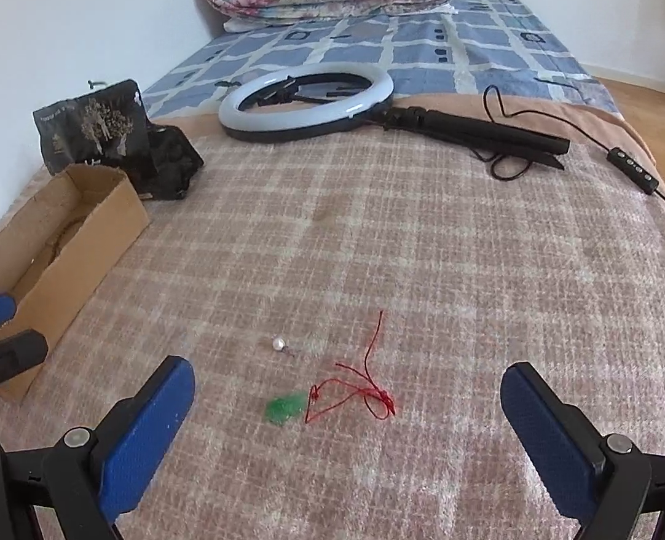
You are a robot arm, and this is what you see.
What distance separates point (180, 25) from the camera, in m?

Around 0.866 metres.

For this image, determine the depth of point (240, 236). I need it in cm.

Around 34.1 centimetres.

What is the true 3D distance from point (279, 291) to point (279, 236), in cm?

Around 6.2 centimetres.

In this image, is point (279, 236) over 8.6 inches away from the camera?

Yes.

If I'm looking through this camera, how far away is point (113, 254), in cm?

Around 34.0 centimetres.

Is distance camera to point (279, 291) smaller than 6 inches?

No.

